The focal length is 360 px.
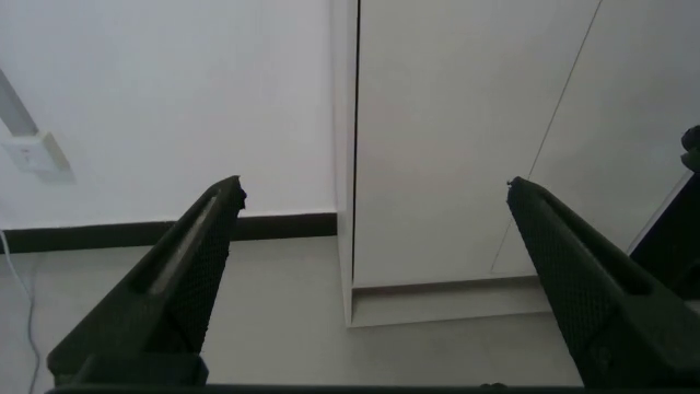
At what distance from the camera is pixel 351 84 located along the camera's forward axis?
327 millimetres

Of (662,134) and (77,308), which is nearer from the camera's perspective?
(662,134)

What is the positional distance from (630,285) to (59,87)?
692 millimetres

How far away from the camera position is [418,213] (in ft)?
1.462

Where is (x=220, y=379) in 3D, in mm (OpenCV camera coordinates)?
(-196, 275, 533)

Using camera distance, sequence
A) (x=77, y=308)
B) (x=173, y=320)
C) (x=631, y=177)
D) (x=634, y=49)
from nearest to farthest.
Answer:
(x=173, y=320) < (x=634, y=49) < (x=631, y=177) < (x=77, y=308)

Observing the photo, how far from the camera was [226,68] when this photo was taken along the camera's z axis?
53.1 centimetres

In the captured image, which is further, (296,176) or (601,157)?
(296,176)

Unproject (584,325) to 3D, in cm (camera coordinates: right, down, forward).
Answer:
(5.8, 3.1, 8.6)

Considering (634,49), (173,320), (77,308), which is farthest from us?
(77,308)

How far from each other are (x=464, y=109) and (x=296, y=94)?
29.3 centimetres

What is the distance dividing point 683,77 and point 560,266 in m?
0.405

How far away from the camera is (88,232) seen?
26.36 inches

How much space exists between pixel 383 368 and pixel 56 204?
2.131ft

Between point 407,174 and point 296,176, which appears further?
point 296,176

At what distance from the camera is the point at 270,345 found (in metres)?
0.581

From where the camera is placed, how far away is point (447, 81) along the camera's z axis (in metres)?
0.339

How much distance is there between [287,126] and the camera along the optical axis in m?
0.592

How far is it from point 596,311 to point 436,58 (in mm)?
288

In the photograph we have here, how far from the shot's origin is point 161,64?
1.701 feet

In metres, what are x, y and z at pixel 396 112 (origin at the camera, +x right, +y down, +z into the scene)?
(0.047, -0.086, 0.352)

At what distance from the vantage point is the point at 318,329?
0.602 m

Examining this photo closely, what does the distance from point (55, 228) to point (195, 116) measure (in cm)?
37.4
